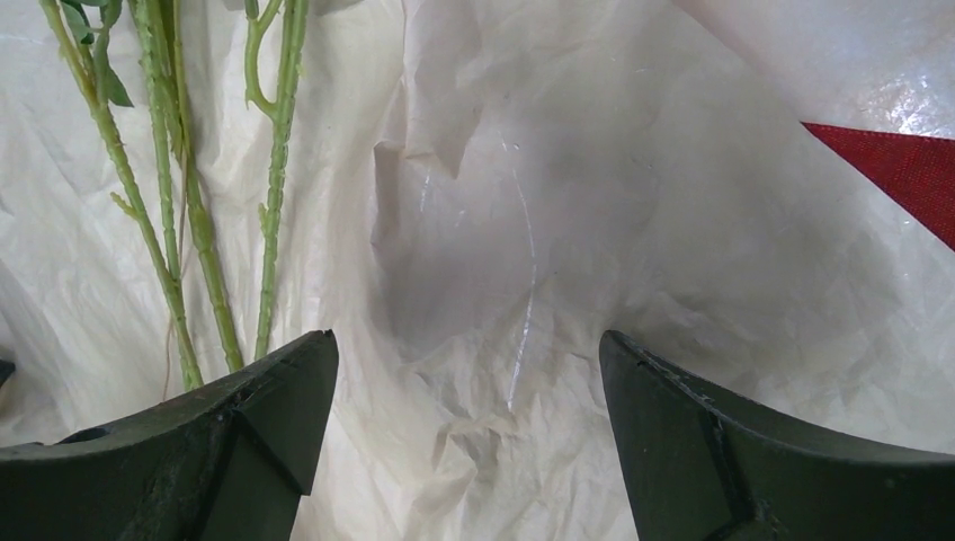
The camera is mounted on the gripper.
**Someone sees this photo directly on a screen. Which half, left or right, should they look at to find the green stem near (296, 40)?**
Left

**If a hook dragged the green stem near (296, 40) horizontally until it reached the nearer side edge of the picture, would it move left or right?**
Left

